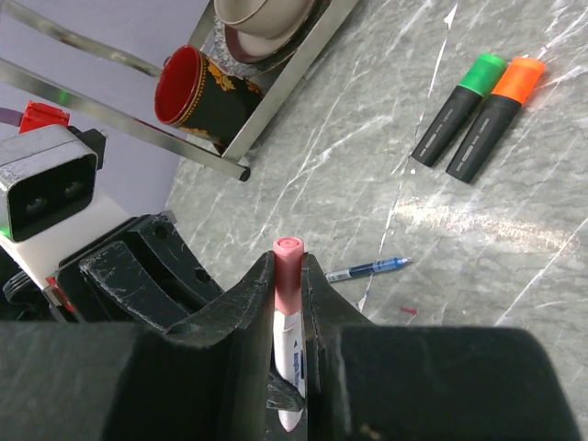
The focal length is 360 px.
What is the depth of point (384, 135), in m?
0.382
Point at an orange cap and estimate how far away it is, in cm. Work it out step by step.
Location: (524, 73)
Edge pixels: (505, 71), (533, 87)
Span in pixels = sqrt((533 - 505)^2 + (87 - 71)^2) = 32 px
Physical span: about 2.5 cm
Distance from the camera = focal length * physical span / span in pixels = 360 * 2.5 / 32 = 28.1 cm
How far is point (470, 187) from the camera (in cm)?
30.6
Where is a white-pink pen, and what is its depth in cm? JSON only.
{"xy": [288, 248], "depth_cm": 13.8}
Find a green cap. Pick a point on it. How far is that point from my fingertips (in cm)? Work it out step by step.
Where the fingertips would meet: pixel (288, 264), depth: about 14.9 cm
Green cap: pixel (487, 71), depth: about 30.3 cm
Ahead = object depth - fingertip depth = 30.3 - 14.9 = 15.4 cm
Right of the fingertips: about 16.3 cm
Down from the fingertips: about -14.3 cm
Total distance = sqrt(ahead^2 + right^2 + down^2) = sqrt(15.4^2 + 16.3^2 + (-14.3)^2) = 26.6 cm
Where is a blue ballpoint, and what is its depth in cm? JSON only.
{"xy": [390, 264], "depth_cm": 33.3}
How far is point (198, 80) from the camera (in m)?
0.427
